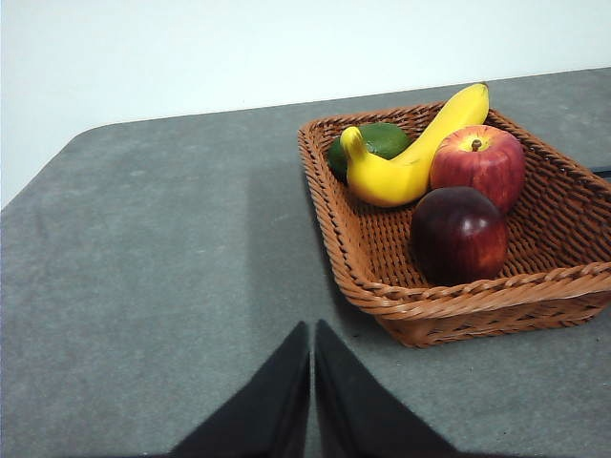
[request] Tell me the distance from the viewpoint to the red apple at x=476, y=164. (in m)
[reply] 0.315 metres
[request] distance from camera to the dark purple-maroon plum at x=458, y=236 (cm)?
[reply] 26.2 centimetres
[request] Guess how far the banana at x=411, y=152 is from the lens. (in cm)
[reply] 37.9 centimetres
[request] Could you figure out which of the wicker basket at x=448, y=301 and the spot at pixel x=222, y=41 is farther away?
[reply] The spot at pixel x=222, y=41
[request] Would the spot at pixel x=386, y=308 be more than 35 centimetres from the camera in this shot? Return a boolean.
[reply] False
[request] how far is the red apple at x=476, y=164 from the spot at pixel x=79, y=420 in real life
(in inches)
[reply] 11.8 inches
